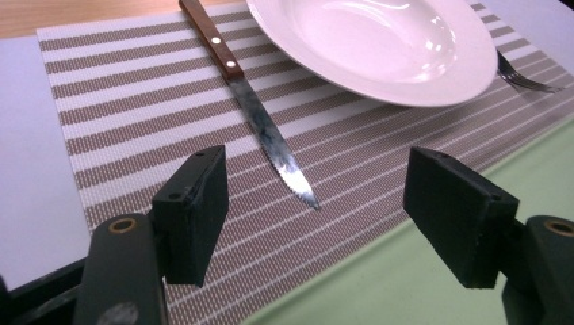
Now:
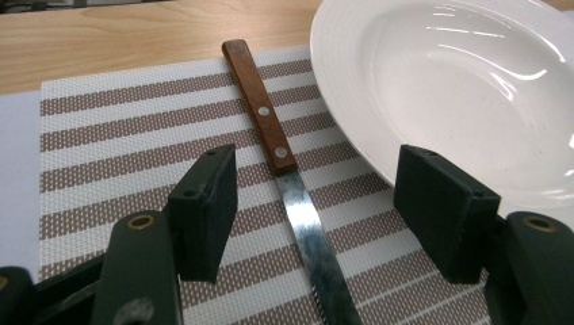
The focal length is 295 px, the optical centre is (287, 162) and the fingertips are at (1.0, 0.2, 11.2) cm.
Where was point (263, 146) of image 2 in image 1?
[218, 63]
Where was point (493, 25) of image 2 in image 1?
out of view
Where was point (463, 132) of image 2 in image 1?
[361, 50]
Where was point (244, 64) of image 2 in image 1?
[198, 12]
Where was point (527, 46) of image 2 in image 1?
out of view
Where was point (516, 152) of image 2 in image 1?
[398, 62]
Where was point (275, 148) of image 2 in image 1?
[227, 61]
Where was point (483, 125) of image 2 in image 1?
[374, 45]
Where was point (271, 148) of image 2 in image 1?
[223, 62]
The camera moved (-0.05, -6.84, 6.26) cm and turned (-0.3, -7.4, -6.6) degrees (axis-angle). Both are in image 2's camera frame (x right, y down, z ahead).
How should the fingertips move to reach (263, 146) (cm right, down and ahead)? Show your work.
In image 1: (218, 63)
Lens distortion: small
Without the rotation = (218, 63) rotated by (0.3, 7.4, 6.6) degrees = (269, 58)
Parallax in y = 58 - 146 = -88 px
Pixels from centre = 58 - 162 = -104 px
Depth = (focal length * move down - pixels from centre * move ahead) / parallax = (295 * (-6.84) - (-104) * 6.26) / (-88) = (-2017.8 - (-651.04)) / (-88) = -1366.76 / (-88) = 15.5 cm
Right of the camera = (x - centre x) * depth / focal length = (263 - 287) * 15.5 / 295 = -1.3 cm
Down from the camera = (y - centre y) * depth / focal length = (146 - 162) * 15.5 / 295 = -0.8 cm
Offset = (right, down, depth) - fingertips = (-1.3, -0.8, 15.5) - (1.0, 0.2, 11.2) = (-2.3, -1.0, 4.3) cm
If I closed now, would that point be between the fingertips? no
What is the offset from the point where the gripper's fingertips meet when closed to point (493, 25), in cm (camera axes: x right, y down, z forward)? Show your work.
In image 1: out of view, so can't triangulate
Depth by eye ~ 20.9 cm
Right of the camera ~ 14.8 cm
Down from the camera ~ -9.9 cm
Offset = (right, down, depth) - fingertips = (14.8, -9.9, 20.9) - (1.0, 0.2, 11.2) = (13.8, -10.1, 9.7) cm
If I closed now, would that point be between the fingertips? no
